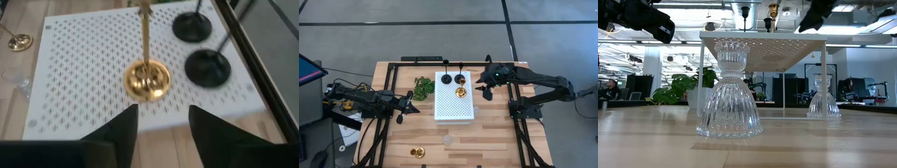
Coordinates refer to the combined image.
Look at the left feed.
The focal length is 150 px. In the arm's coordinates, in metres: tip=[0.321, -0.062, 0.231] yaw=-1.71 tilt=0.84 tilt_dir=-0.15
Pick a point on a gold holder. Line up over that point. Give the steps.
Gold holder: at (147, 81)
Where the gripper would land: (153, 146)
Offset right in the picture ≈ -0.014 m
Offset up in the picture ≈ 0.063 m
Picture right, in the arm's axes = (cos(yaw), sin(yaw)) = (cos(-1.71), sin(-1.71)) = (-0.139, -0.990)
Picture up, in the arm's axes = (-sin(yaw), cos(yaw)) = (0.990, -0.139)
Move = offset right × picture right + offset up × picture up = -0.014 × (-0.139, -0.990) + 0.063 × (0.990, -0.139) = (0.064, 0.005) m
New position = tip + move = (0.321, -0.062) + (0.064, 0.005) = (0.385, -0.057) m
Distance to move = √(0.064² + 0.005²) = 0.064 m
Lined up before moving (within 0.02 m)? 0.064 ≥ 0.02, so no
